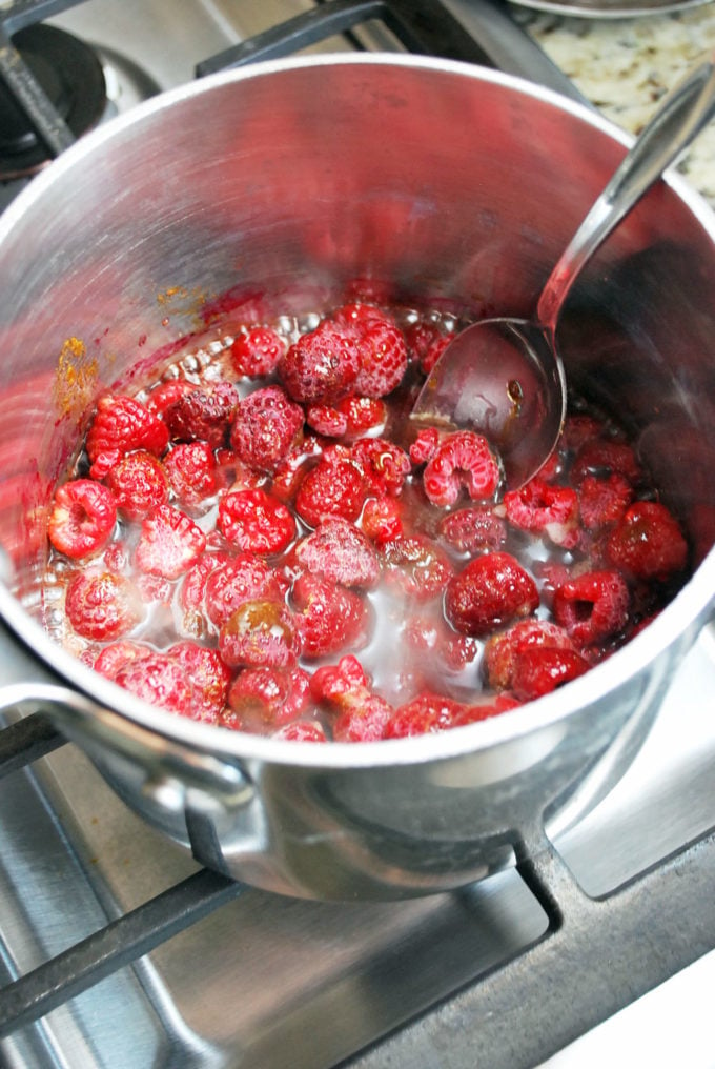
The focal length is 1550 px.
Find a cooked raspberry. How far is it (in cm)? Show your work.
Pixel: (490, 594)
Opposite edges: (446, 613), (530, 577)
Span in the image = sqrt((530 - 446)**2 + (613 - 577)**2) = 91 px
True span ~ 2.1 cm
Depth = focal length * true span / span in the image = 1550 * 2.1 / 91 = 35.8 cm
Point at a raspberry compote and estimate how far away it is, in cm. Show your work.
Pixel: (344, 542)
Opposite edges: (50, 516), (687, 569)
Span in the image = sqrt((687 - 50)**2 + (569 - 516)**2) = 639 px
True span ~ 15.4 cm
Depth = focal length * true span / span in the image = 1550 * 15.4 / 639 = 37.4 cm
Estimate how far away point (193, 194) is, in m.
0.373
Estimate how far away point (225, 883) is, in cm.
31.1
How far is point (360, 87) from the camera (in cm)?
35.5
